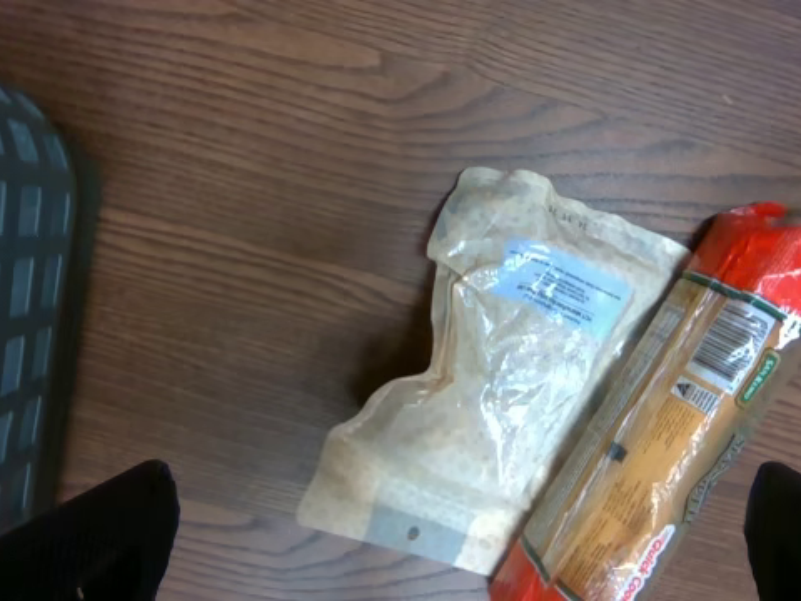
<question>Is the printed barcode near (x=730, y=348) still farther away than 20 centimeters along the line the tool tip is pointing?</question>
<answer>No</answer>
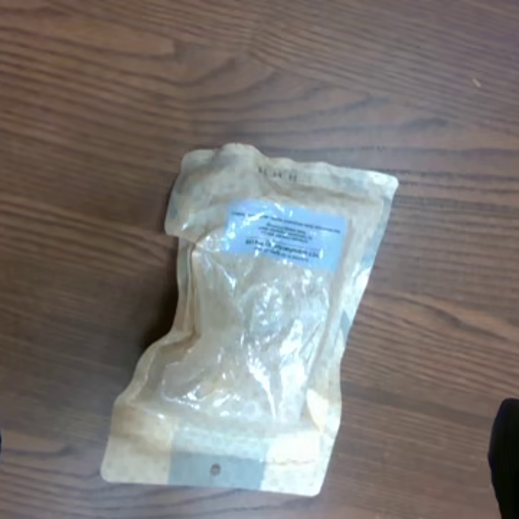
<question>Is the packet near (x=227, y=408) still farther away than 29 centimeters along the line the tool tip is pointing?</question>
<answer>No</answer>
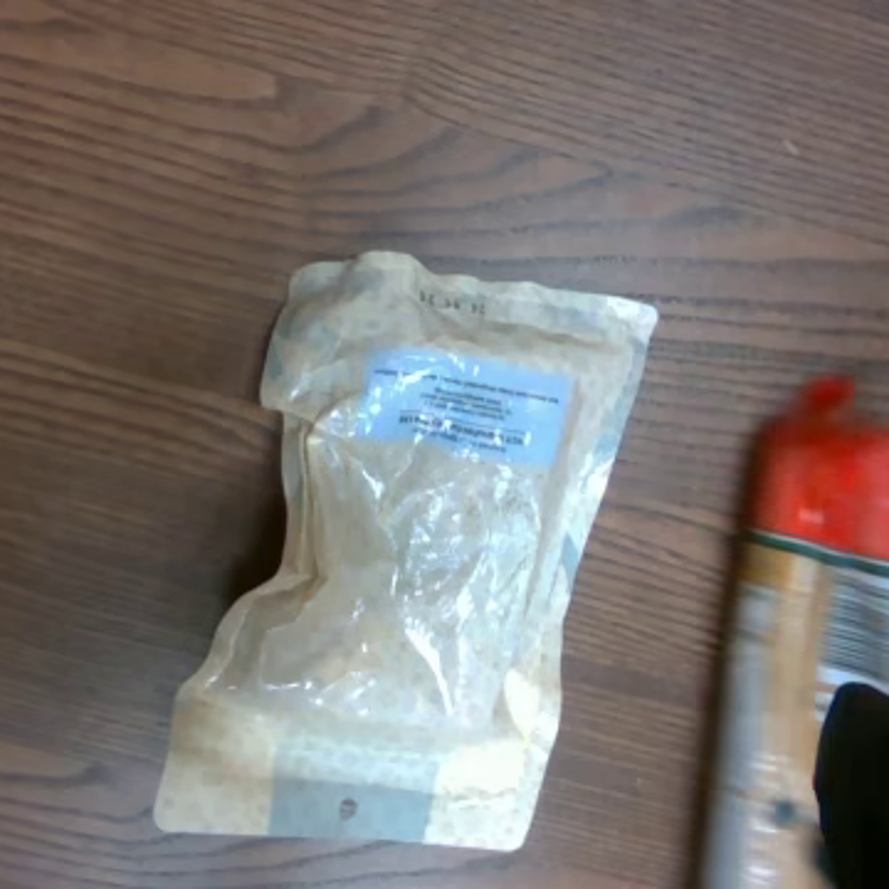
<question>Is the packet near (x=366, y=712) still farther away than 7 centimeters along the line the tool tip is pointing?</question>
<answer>Yes</answer>
